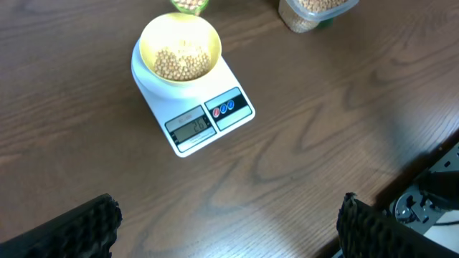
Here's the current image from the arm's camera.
The distance from the camera to the pale yellow bowl at (176,27) is fifteen inches.
The left/right gap between the gripper fingers and the white scale at (199,111) measures two inches to the left.
Relative to the jaws, the side-to-side position of the pale yellow bowl at (176,27) is three inches to the left.
